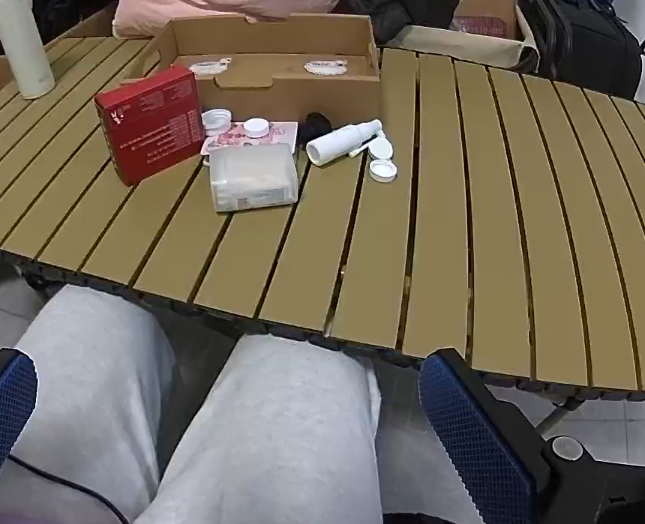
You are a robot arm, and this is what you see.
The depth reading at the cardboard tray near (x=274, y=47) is 65.4 cm.
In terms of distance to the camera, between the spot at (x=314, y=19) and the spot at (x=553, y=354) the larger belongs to the spot at (x=314, y=19).
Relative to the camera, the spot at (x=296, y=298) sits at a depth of 37.9 cm.
